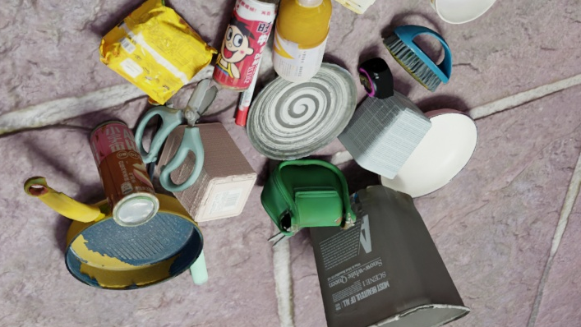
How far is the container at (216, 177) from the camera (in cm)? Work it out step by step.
Opposite edges: (177, 126), (238, 215)
Real size parallel to the image plane: about 14.9 cm
Apparent size = sqrt((238 - 177)^2 + (215 - 126)^2) = 108 px
Focal length: about 750 px
Distance = focal length * real size / apparent size = 750 * 14.9 / 108 = 103.5 cm
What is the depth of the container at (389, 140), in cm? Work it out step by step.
Opposite edges: (408, 99), (359, 165)
Real size parallel to the image plane: about 12.8 cm
Apparent size = sqrt((408 - 359)^2 + (165 - 99)^2) = 82 px
Distance = focal length * real size / apparent size = 750 * 12.8 / 82 = 117.1 cm
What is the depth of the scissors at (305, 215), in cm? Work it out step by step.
Opposite edges: (269, 238), (352, 218)
Real size parallel to the image plane: about 14.6 cm
Apparent size = sqrt((352 - 269)^2 + (238 - 218)^2) = 85 px
Distance = focal length * real size / apparent size = 750 * 14.6 / 85 = 128.8 cm
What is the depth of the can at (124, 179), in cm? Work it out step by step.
Opposite edges: (102, 123), (141, 224)
Real size parallel to the image plane: about 13.8 cm
Apparent size = sqrt((141 - 102)^2 + (224 - 123)^2) = 108 px
Distance = focal length * real size / apparent size = 750 * 13.8 / 108 = 95.8 cm
